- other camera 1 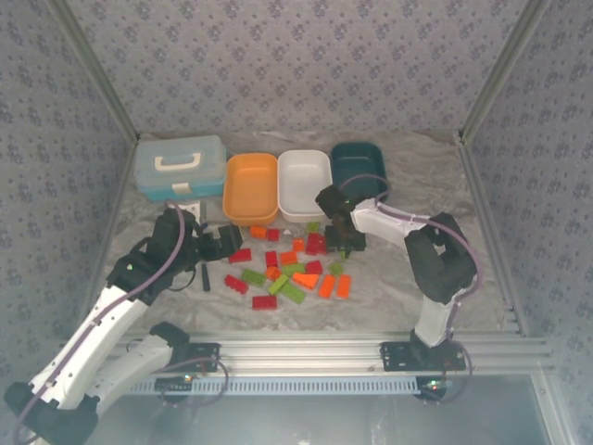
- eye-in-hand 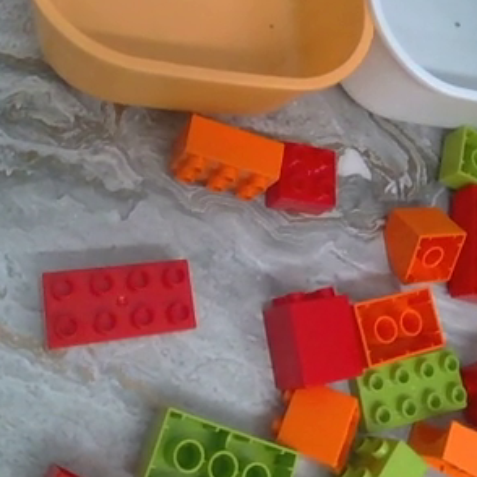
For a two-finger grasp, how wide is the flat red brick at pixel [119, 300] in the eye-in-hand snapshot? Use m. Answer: 0.031 m
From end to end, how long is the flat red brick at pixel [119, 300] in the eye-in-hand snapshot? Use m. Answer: 0.063 m
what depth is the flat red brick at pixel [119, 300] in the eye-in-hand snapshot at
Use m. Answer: 0.270 m
